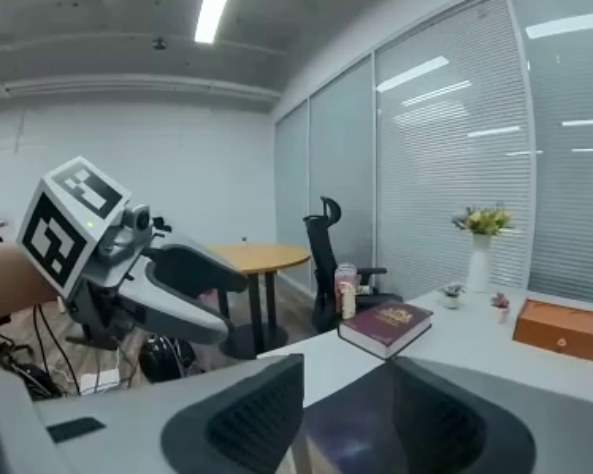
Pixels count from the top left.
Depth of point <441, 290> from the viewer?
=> Approximately 2.2 ft
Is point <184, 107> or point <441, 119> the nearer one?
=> Point <441, 119>
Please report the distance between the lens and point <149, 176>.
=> Approximately 10.1 ft
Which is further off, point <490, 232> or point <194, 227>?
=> Point <194, 227>
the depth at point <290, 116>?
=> Approximately 9.9 ft
